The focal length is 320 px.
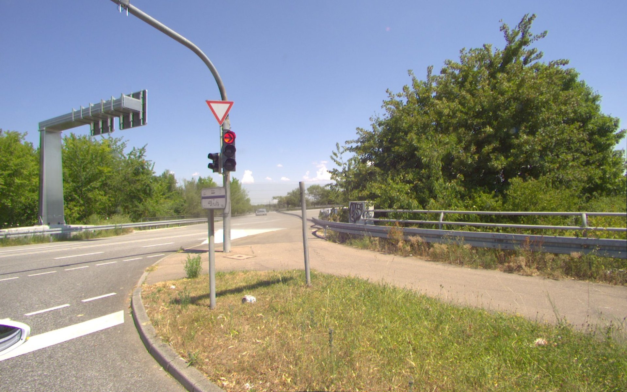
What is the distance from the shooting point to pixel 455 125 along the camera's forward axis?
1006 cm

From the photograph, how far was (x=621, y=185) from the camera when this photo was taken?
33.3 ft

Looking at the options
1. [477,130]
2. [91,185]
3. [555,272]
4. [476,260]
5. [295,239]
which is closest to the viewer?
[555,272]

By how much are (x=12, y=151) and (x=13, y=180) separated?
194 cm

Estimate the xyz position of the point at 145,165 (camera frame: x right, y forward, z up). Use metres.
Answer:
(-17.42, 33.14, 3.64)

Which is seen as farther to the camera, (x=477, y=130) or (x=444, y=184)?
(x=477, y=130)

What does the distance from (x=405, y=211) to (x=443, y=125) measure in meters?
2.83

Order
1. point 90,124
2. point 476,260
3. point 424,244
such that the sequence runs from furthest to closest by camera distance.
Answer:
point 90,124 → point 424,244 → point 476,260

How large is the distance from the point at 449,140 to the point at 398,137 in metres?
2.74

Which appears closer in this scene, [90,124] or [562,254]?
[562,254]

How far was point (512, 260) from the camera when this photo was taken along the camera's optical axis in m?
6.60

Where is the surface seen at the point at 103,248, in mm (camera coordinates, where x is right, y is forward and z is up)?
(-8452, 12893, -1796)

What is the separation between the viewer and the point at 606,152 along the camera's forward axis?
10.4 meters

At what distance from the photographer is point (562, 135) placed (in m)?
8.74

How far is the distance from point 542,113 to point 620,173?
3953mm

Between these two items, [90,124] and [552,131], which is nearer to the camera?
[552,131]

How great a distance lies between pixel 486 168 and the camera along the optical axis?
9.06 metres

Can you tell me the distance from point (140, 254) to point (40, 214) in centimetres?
1848

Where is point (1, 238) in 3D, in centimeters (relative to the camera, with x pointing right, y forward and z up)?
(-1874, 1922, -211)

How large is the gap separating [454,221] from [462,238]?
872 millimetres

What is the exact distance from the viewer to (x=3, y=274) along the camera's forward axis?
7.59m

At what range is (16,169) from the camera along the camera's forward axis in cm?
2159

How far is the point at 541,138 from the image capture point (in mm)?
7915
